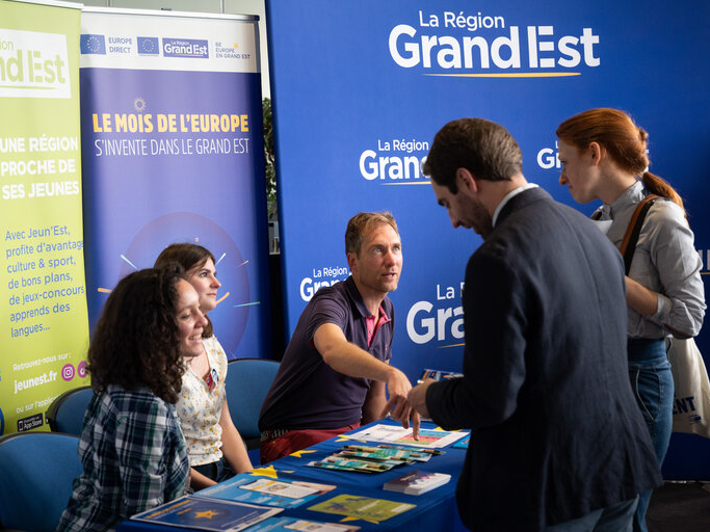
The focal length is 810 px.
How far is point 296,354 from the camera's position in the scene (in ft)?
9.38

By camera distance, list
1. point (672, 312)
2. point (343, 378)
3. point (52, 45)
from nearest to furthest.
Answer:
point (672, 312), point (343, 378), point (52, 45)

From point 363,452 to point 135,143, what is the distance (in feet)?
8.05

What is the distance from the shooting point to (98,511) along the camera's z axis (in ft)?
6.60

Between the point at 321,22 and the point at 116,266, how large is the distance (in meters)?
1.61

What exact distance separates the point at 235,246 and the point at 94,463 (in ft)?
8.25

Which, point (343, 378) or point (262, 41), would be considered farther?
point (262, 41)

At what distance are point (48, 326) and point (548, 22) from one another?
2949mm

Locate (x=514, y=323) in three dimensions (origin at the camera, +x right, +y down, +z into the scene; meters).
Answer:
(0.30, 0.11, 1.53)

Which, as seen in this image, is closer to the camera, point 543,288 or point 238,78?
point 543,288

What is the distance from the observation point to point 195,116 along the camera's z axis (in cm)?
435

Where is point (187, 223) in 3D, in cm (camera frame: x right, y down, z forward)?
(-89, -22, 432)

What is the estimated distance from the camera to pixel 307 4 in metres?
4.03

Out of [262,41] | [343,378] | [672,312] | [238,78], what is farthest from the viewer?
[262,41]

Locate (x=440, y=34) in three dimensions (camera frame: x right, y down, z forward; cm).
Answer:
(44, -121, 423)

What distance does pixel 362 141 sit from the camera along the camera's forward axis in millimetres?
4176

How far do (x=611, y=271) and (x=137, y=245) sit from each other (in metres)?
2.99

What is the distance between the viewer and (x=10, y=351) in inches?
140

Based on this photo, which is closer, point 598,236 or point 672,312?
point 598,236

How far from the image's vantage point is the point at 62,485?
8.52 ft

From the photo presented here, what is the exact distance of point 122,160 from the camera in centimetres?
414

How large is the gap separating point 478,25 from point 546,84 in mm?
479

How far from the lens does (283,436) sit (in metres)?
2.82
